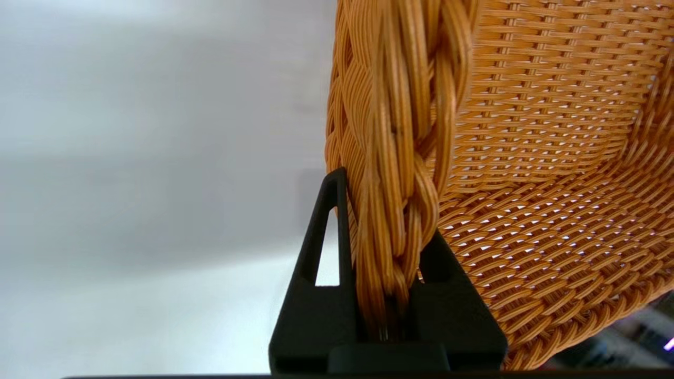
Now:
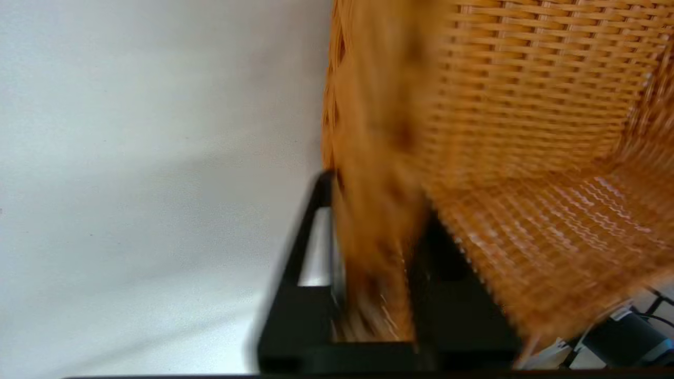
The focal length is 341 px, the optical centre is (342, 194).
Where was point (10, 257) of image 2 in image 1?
[264, 163]
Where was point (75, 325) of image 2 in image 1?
[266, 225]
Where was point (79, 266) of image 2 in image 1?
[288, 180]
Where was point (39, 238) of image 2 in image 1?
[281, 154]
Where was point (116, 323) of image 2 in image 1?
[285, 231]
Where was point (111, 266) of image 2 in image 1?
[302, 185]
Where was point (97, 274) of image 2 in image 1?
[293, 189]
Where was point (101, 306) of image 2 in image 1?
[284, 214]
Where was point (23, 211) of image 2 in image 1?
[283, 135]
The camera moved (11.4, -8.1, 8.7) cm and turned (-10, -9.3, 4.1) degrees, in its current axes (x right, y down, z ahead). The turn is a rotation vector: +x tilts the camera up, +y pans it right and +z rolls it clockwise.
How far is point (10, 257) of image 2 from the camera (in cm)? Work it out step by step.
Same point in image 1: (264, 163)
Lens distortion: small
Corrected for the turn = (264, 163) rotated by (10, 9.3, -4.1) degrees = (315, 107)
Parallax in x = 315 - 10 = 305 px
Pixels from centre = 315 - 342 = -27 px
Depth = (focal length * move right - pixels from centre * move ahead) / parallax = (341 * 11.4 - (-27) * 8.7) / 305 = (3887.4 - (-234.9)) / 305 = 4122.3 / 305 = 13.5 cm
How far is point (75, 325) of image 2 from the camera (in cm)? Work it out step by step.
Same point in image 1: (266, 225)
Lens distortion: small
Corrected for the turn = (266, 225) rotated by (10, 9.3, -4.1) degrees = (323, 169)
Parallax in x = 323 - 75 = 248 px
Pixels from centre = 323 - 342 = -19 px
Depth = (focal length * move right - pixels from centre * move ahead) / parallax = (341 * 11.4 - (-19) * 8.7) / 248 = (3887.4 - (-165.3)) / 248 = 4052.7 / 248 = 16.3 cm
